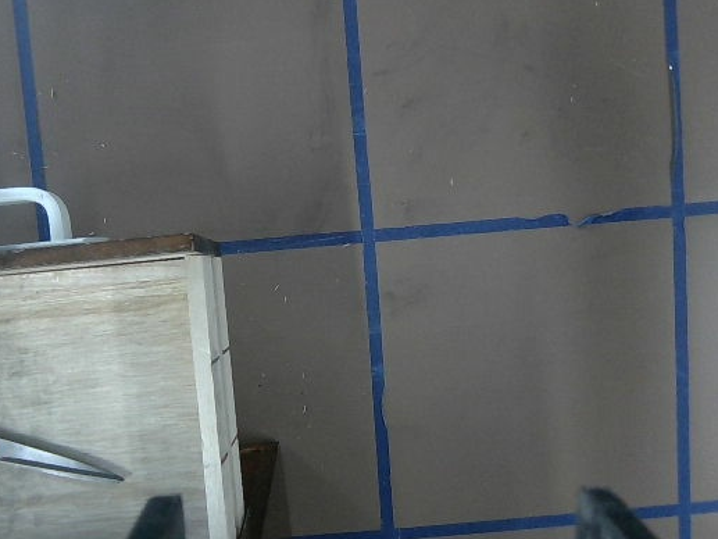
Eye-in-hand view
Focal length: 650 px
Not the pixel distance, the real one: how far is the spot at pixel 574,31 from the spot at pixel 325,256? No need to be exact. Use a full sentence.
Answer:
The distance separating the spot at pixel 574,31 and the spot at pixel 325,256 is roughly 25 centimetres.
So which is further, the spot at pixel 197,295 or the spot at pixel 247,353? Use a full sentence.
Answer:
From the camera's viewpoint, the farther of the spot at pixel 197,295 and the spot at pixel 247,353 is the spot at pixel 247,353.
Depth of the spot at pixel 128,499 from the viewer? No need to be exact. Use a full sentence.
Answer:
The range from the camera to the spot at pixel 128,499 is 37 centimetres.
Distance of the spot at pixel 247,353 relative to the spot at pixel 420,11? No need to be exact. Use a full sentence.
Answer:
The Euclidean distance from the spot at pixel 420,11 to the spot at pixel 247,353 measures 29 centimetres.
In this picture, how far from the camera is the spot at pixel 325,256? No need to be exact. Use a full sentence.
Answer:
In this image, the depth of the spot at pixel 325,256 is roughly 49 centimetres.
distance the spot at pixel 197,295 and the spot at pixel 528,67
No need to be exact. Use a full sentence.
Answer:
The direct distance between the spot at pixel 197,295 and the spot at pixel 528,67 works out to 31 centimetres.
